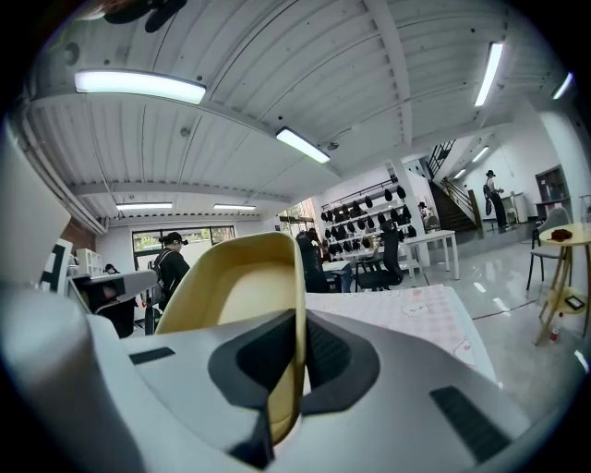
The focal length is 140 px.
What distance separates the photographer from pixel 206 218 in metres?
4.614

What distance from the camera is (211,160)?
7.101 feet

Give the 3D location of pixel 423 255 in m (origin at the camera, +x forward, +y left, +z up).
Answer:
(2.460, -2.816, -0.347)

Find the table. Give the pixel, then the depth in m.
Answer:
[415,313], 0.317 m

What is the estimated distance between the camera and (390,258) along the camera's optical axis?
5.308 feet

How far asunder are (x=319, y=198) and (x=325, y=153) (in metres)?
3.570

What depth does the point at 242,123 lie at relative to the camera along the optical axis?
139.4 cm

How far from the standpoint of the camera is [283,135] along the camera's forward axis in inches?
64.15

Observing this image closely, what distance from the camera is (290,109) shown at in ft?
5.151

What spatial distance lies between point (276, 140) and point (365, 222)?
8.088 ft

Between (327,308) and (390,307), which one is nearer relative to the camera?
(390,307)

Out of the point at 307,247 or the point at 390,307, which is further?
the point at 307,247

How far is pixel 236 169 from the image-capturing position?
269.7 cm

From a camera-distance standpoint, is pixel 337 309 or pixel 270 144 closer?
pixel 337 309

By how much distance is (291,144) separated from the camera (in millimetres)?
1863

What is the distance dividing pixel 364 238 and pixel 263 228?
4.294 meters

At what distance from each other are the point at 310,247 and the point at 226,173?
2547mm

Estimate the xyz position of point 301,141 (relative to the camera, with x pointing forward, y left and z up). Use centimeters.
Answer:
(184.1, -7.5, 147.0)
